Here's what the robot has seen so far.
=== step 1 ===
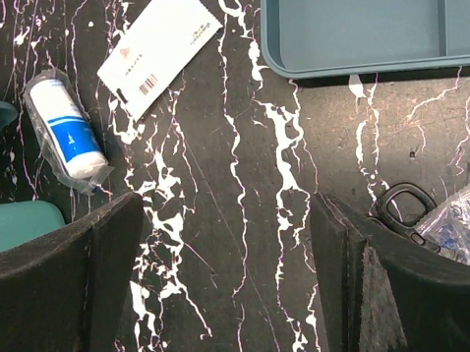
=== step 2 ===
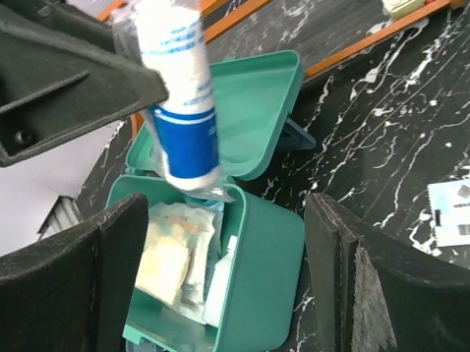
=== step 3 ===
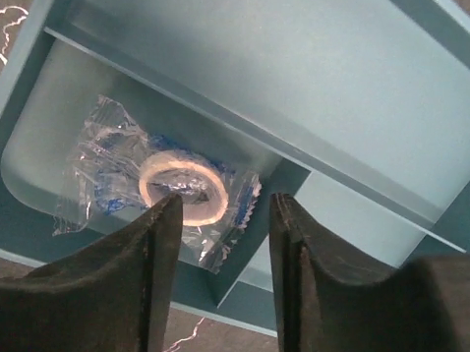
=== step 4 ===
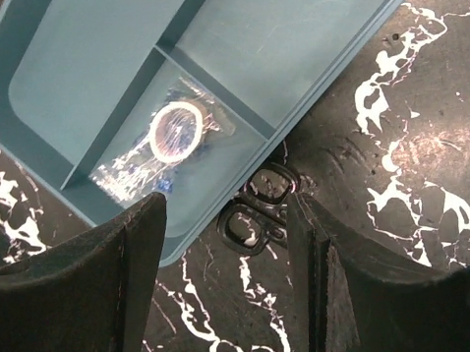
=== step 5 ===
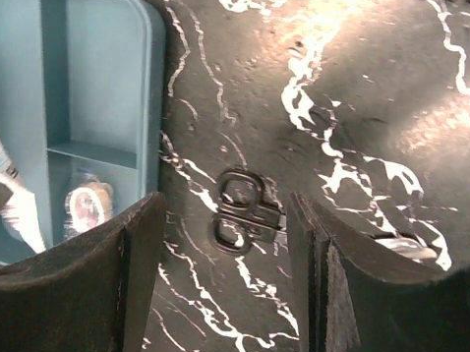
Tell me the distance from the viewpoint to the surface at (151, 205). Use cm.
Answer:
13
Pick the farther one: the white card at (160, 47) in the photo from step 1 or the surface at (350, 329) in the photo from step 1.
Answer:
white card at (160, 47) in the photo from step 1
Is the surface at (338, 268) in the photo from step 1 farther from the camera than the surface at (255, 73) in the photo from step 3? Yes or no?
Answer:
No.
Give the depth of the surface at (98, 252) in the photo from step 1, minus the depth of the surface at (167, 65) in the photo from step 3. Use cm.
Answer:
-4
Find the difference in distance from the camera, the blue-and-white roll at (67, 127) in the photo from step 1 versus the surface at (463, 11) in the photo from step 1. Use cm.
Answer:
8
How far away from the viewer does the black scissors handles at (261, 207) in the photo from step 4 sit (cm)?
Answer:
23
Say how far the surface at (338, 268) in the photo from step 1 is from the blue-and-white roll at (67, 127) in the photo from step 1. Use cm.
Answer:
26
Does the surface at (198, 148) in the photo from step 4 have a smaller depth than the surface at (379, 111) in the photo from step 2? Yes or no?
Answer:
Yes.
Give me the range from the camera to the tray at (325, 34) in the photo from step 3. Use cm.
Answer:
15
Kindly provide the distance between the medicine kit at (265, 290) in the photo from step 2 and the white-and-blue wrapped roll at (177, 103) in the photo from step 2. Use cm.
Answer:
26
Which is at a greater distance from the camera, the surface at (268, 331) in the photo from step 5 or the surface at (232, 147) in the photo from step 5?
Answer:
surface at (268, 331) in the photo from step 5
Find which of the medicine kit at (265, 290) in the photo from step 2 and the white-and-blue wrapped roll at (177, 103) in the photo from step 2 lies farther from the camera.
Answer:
medicine kit
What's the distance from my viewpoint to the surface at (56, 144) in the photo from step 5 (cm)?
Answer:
28
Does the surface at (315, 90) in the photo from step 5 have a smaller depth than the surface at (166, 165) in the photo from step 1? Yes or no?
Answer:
Yes.
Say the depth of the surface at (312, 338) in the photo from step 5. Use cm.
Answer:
10
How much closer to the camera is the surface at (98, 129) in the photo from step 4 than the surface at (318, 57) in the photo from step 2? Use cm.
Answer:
25
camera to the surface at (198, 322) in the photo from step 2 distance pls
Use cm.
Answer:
45
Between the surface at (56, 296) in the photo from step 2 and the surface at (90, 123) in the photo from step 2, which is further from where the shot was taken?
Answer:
surface at (90, 123) in the photo from step 2
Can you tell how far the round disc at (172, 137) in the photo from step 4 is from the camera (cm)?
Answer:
22
